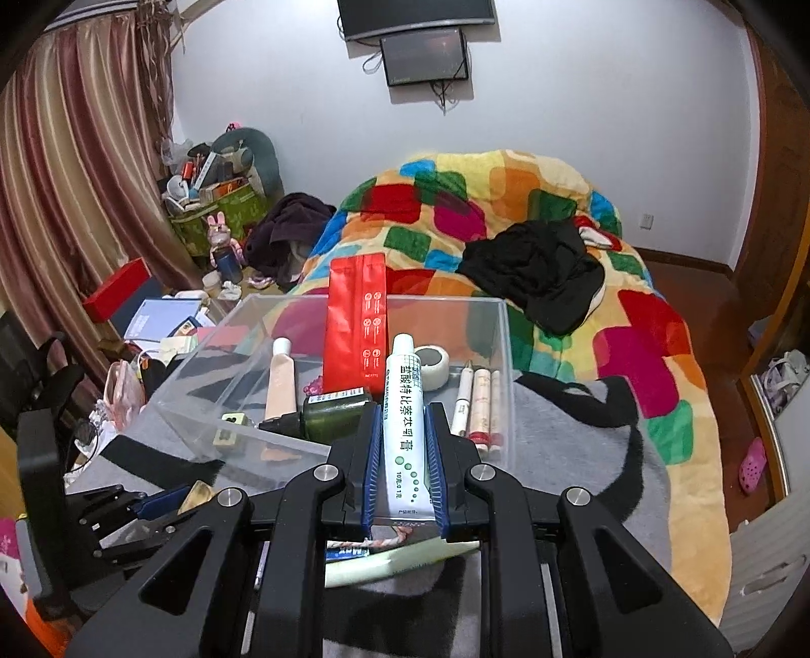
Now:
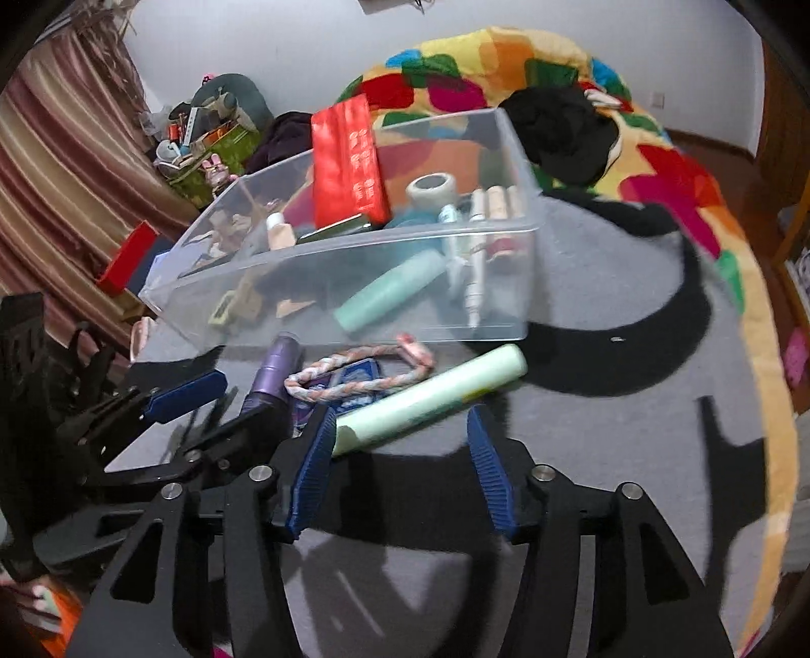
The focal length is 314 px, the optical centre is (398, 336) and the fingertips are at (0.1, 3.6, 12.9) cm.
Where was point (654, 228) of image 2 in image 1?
[611, 421]
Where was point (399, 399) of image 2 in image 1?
[385, 558]
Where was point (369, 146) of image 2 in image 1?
[381, 314]
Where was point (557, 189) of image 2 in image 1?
[535, 367]
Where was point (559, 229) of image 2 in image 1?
[530, 420]
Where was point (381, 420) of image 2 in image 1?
[367, 570]
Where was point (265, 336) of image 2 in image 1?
[268, 470]
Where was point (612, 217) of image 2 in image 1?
[577, 411]
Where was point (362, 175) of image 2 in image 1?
[372, 343]
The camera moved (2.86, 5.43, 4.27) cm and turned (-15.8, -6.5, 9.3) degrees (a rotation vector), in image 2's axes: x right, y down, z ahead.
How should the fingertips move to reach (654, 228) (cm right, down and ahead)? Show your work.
Same point in image 1: (611, 421)
Lens distortion: too large to triangulate
Depth ≈ 14.8 cm
Right of the camera ≈ 17.1 cm
Down from the camera ≈ -7.2 cm
From the fingertips = (right, down, depth) − fingertips = (17.1, -7.2, 14.8) − (0.1, 3.6, 12.9) = (17.0, -10.8, 1.9) cm
If I closed now, would that point be between the fingertips? no
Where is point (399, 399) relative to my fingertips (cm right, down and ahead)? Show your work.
Same point in image 1: (385, 558)
Lens distortion: too large to triangulate
Depth ≈ 13.3 cm
Right of the camera = (x − centre x) × depth ÷ focal length = (399 − 398) × 13.3 ÷ 314 = 0.0 cm
Down from the camera = (y − centre y) × depth ÷ focal length = (399 − 336) × 13.3 ÷ 314 = 2.7 cm
From the fingertips = (right, down, depth) − fingertips = (0.0, 2.7, 13.3) − (0.1, 3.6, 12.9) = (-0.1, -0.9, 0.4) cm
If I closed now, would that point be between the fingertips? maybe
